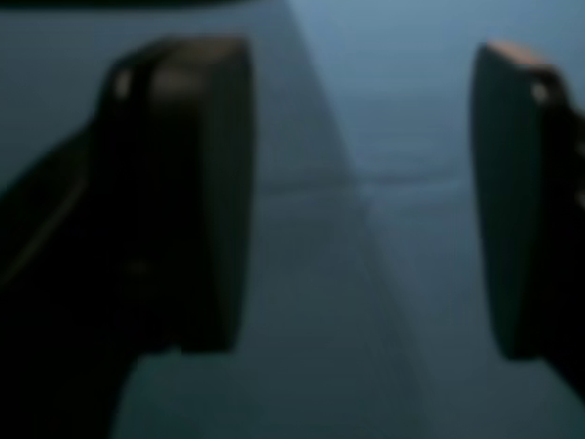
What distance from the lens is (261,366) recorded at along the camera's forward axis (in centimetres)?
34.7

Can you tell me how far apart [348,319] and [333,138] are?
104mm

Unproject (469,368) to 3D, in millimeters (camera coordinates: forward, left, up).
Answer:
(358, -84, -69)

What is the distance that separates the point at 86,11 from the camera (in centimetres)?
44.8

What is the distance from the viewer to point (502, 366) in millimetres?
361

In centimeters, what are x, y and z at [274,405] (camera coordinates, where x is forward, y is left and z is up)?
(34.0, 0.7, -7.9)

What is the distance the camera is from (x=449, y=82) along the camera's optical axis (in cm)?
44.2

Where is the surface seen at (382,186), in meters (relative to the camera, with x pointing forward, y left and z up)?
(0.398, -0.049, 0.018)

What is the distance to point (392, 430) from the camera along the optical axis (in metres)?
0.341

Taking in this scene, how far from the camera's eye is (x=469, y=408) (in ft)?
1.147

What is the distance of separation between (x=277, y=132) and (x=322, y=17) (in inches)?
4.02

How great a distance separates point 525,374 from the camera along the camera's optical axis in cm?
36.1

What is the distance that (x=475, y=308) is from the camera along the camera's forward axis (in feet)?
1.225

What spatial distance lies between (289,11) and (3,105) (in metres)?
0.176

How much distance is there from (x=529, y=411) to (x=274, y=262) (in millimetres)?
138

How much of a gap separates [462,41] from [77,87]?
23.6 centimetres

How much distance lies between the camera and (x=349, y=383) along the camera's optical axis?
1.144ft

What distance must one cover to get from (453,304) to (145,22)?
24.4 cm
